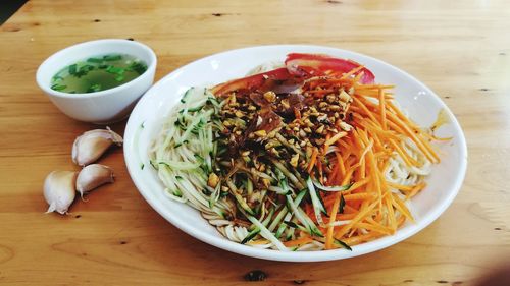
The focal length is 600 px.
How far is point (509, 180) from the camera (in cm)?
46.8
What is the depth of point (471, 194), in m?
0.457
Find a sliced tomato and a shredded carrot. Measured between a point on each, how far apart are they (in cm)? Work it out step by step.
Sliced tomato: pixel (323, 66), depth ≈ 52.7 cm
Shredded carrot: pixel (363, 162), depth ≈ 42.8 cm
Offset in the image plane ≈ 8.3 cm
Depth offset = 52.7 - 42.8 = 9.9 cm
Straight-line distance = sqrt(offset in the image plane^2 + depth offset^2) = sqrt(8.3^2 + 9.9^2) = 12.9 cm
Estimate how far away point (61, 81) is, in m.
0.516
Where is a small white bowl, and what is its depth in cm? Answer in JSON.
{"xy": [102, 99], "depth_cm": 48.2}
